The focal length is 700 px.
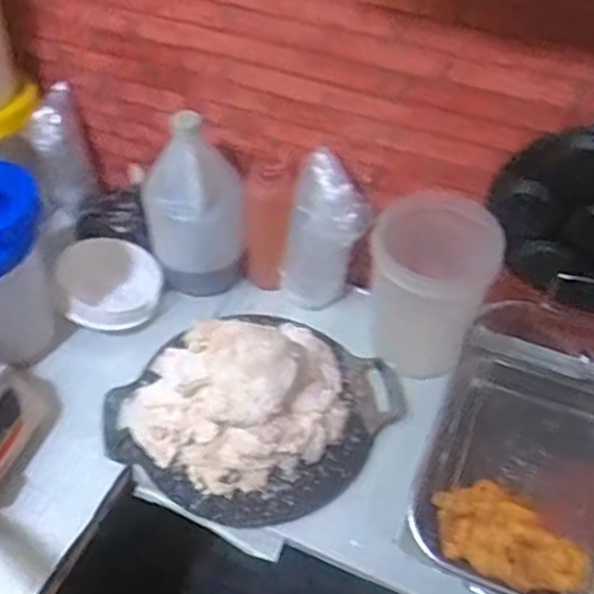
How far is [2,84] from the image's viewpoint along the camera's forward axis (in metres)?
1.05

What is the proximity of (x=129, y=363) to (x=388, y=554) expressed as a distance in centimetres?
46.6

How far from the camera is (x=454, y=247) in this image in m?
0.94

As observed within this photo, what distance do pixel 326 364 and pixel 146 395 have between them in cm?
25.5

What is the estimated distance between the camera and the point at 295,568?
1.12 metres

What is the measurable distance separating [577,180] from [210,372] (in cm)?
48.5

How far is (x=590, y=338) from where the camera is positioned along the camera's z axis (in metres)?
1.00

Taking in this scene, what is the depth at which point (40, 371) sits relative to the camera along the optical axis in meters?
1.00

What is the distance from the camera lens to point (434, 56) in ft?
2.62

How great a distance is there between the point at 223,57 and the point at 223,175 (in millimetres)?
161

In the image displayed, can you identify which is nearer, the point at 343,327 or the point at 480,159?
the point at 480,159

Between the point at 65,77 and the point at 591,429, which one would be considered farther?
the point at 65,77

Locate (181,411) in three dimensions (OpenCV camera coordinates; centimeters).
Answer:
(-15.1, 15.0, 90.8)

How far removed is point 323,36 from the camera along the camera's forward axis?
0.86m

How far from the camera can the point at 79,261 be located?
1096 millimetres

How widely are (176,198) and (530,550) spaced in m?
0.62

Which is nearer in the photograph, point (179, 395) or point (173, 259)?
point (179, 395)

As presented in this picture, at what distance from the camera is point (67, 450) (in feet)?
3.09

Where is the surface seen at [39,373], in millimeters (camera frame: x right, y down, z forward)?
(-371, 110, 994)

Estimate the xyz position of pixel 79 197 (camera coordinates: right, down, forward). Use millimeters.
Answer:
(-366, -167, 1165)

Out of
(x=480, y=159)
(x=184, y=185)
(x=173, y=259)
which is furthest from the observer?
(x=173, y=259)

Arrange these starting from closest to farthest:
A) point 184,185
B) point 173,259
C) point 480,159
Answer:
point 480,159, point 184,185, point 173,259

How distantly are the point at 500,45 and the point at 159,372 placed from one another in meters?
0.60
